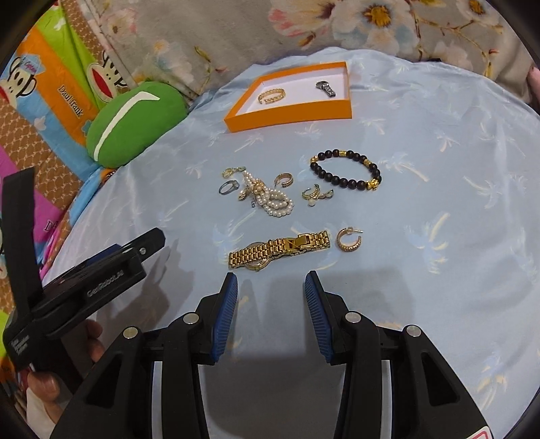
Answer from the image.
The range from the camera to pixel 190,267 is 0.171 metres.
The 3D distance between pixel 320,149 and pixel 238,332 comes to 0.202 metres.
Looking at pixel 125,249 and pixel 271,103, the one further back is pixel 271,103.
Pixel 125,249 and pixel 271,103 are 0.370 metres apart.
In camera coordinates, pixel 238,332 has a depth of 0.123 metres.
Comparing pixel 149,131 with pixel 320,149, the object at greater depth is pixel 149,131.
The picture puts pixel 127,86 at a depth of 0.492 metres.
